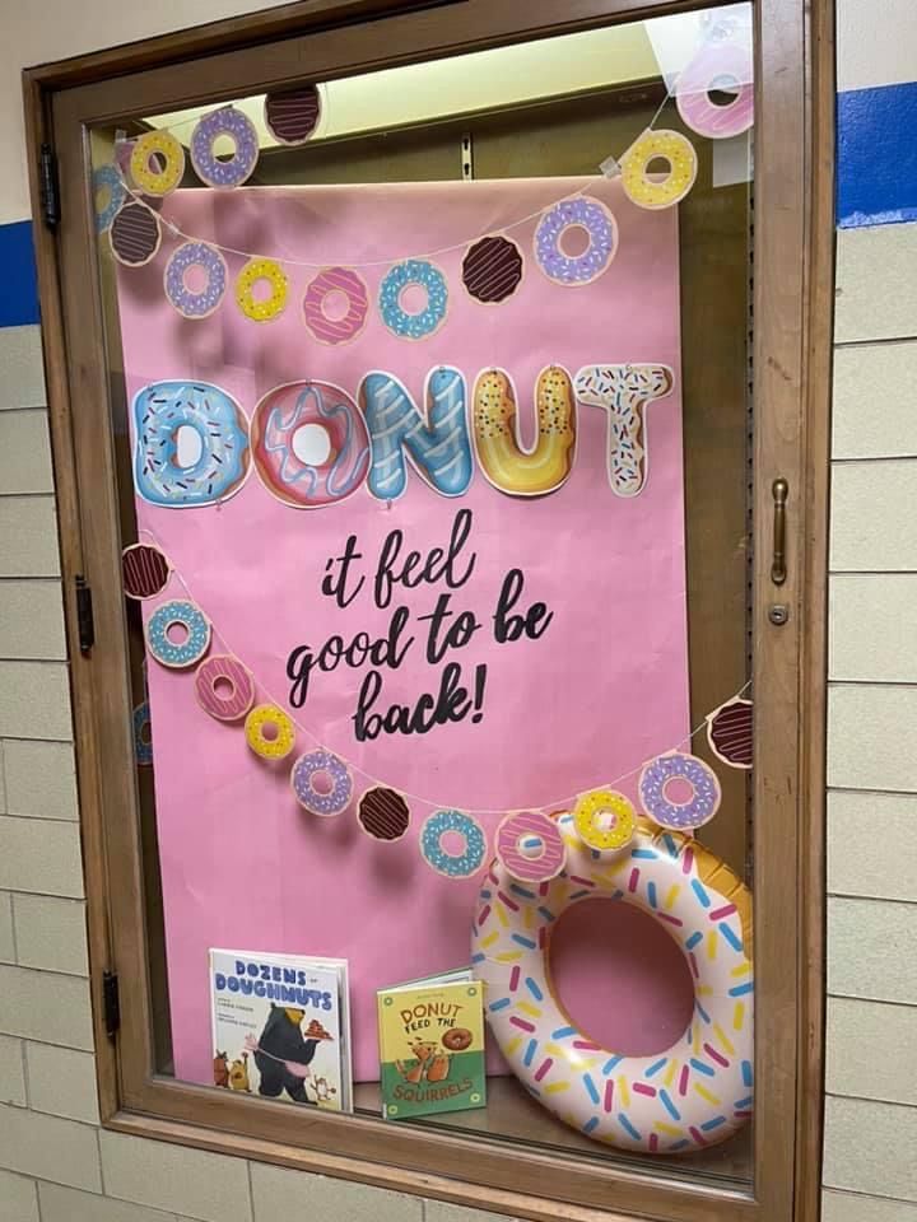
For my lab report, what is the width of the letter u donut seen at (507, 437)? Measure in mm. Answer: The breadth of the letter u donut seen at (507, 437) is about 155 mm.
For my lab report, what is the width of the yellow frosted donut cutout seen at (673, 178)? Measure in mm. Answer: The breadth of the yellow frosted donut cutout seen at (673, 178) is about 122 mm.
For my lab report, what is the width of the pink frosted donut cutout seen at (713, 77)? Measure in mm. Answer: The breadth of the pink frosted donut cutout seen at (713, 77) is about 138 mm.
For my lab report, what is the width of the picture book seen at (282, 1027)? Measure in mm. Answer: The breadth of the picture book seen at (282, 1027) is about 270 mm.
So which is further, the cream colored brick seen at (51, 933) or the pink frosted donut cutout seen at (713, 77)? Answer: Of the cream colored brick seen at (51, 933) and the pink frosted donut cutout seen at (713, 77), the one sitting further away is the cream colored brick.
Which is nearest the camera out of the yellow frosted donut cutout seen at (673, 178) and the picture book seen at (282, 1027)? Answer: Comparing the yellow frosted donut cutout seen at (673, 178) with the picture book seen at (282, 1027), the nearer to the camera is the yellow frosted donut cutout.
